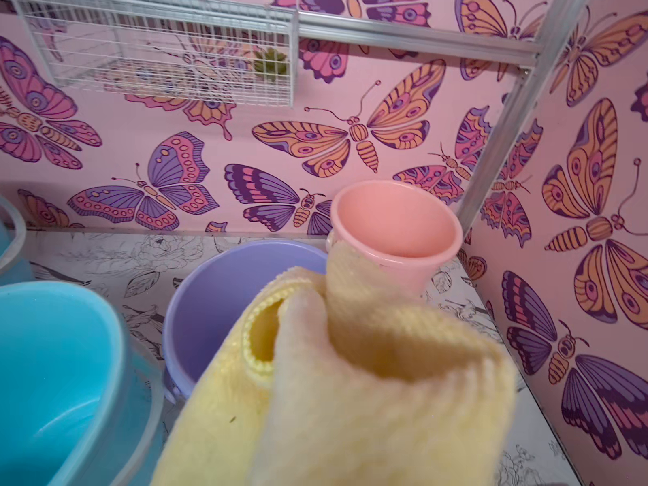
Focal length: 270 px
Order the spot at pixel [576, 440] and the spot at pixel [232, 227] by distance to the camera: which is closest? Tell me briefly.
The spot at pixel [576, 440] is nearer.
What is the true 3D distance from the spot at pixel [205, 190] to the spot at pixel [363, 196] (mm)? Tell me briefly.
~349 millimetres
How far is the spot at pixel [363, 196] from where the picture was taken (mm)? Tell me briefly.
Somewhere near 509 millimetres.
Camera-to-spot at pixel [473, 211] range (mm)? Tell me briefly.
I'd estimate 650 millimetres.
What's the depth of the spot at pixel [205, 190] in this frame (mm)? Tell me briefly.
It's about 614 millimetres away.
